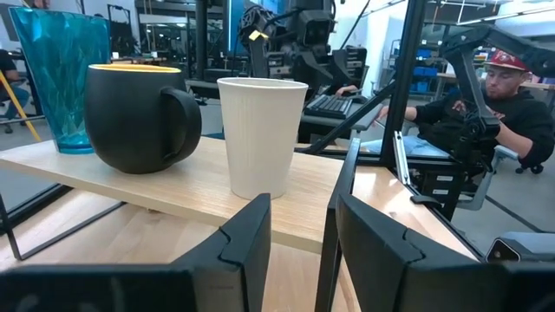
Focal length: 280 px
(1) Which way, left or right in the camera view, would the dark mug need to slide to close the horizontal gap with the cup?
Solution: right
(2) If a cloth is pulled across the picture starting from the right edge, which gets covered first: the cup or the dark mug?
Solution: the cup
